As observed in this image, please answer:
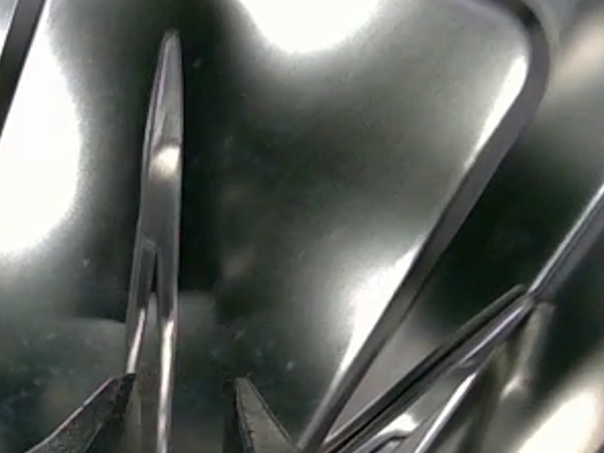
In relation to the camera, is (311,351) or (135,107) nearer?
(135,107)

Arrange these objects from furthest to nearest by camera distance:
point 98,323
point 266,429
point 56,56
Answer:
point 98,323 > point 56,56 > point 266,429

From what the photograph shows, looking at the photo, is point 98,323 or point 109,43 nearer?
point 109,43

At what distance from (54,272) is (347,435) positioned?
7.8 cm

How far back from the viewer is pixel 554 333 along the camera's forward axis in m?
0.181

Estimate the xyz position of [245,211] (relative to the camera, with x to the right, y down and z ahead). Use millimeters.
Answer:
(-11, -3, 160)

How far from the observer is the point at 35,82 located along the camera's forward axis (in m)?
0.142

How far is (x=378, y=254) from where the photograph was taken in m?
0.169

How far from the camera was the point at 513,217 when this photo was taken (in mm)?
170

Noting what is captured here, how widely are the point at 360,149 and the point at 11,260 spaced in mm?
72

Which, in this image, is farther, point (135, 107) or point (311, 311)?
point (311, 311)

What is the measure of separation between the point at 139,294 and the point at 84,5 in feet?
0.190

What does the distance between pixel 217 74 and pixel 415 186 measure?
4.5 centimetres

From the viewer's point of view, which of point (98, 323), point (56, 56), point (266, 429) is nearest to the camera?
point (266, 429)

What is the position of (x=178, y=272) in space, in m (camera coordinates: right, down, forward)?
(-0.025, 0.009, 0.163)

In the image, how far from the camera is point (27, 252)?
15.5 centimetres

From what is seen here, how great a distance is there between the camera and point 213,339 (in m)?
0.171

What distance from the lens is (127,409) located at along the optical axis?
122mm

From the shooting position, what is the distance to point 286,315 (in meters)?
0.171

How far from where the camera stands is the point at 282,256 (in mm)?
165

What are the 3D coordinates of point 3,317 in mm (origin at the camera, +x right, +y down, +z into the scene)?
(-62, 19, 160)

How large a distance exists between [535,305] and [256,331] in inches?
2.38
